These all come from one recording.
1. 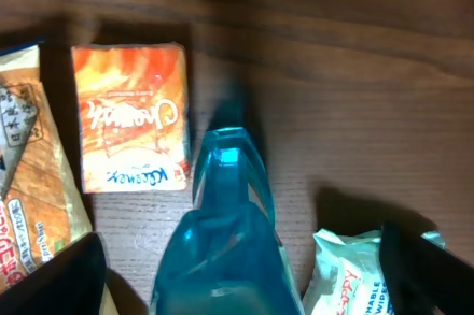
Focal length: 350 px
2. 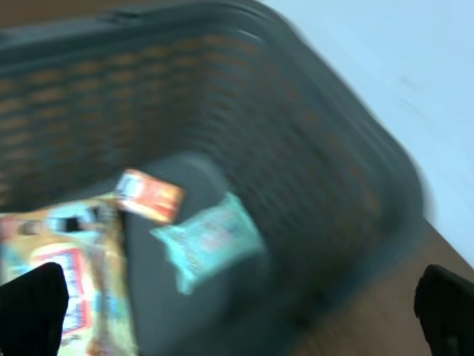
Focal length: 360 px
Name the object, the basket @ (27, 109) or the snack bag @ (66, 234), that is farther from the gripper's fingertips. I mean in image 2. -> The snack bag
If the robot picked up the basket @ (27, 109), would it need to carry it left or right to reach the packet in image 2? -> Right
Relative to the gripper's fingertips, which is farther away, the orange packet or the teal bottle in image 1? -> The orange packet
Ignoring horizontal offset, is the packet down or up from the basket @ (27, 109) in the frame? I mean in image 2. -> Down
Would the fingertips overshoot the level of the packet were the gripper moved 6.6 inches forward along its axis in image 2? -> No
